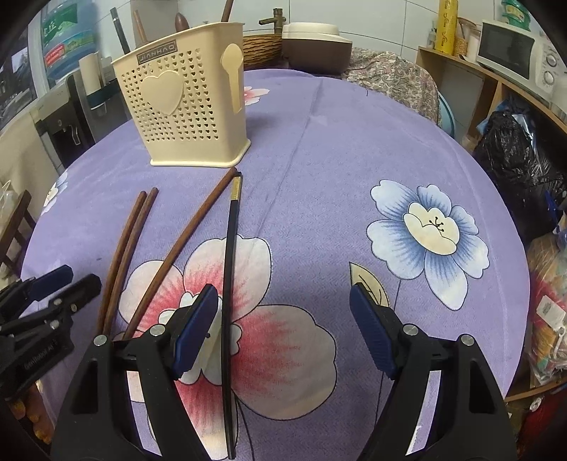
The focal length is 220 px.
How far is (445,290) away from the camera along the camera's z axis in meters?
0.131

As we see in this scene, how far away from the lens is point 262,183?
0.682 ft

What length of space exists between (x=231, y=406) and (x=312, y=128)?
0.312 meters

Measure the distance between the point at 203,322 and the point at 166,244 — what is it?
0.101 metres

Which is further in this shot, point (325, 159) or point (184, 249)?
point (325, 159)

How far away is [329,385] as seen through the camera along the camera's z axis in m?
0.101

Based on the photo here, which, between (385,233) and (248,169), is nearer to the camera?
(385,233)

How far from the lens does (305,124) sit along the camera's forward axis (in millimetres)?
287

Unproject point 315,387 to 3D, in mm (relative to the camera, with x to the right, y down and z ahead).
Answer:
(18, 91, 101)

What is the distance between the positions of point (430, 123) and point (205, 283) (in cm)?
45.6

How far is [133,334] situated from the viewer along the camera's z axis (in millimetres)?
117

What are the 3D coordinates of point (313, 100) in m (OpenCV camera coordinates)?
(0.056, -0.237, 0.351)

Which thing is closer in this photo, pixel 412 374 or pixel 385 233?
pixel 412 374

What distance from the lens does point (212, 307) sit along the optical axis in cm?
10.5

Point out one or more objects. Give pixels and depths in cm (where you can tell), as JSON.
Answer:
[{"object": "round table", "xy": [354, 160], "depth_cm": 23.1}, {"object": "black bag", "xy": [517, 170]}, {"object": "black chopstick", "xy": [230, 270], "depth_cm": 15.0}, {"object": "microwave", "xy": [510, 53]}]

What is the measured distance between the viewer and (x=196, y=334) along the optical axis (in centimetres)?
8.1

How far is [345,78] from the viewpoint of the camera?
0.589m

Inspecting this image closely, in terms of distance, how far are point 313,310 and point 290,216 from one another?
8.0 cm
